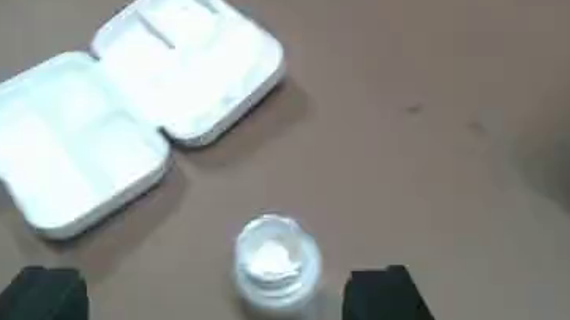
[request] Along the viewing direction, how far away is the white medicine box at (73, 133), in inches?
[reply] 12.8in.
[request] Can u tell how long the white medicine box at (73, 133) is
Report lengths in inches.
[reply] 6.0in.
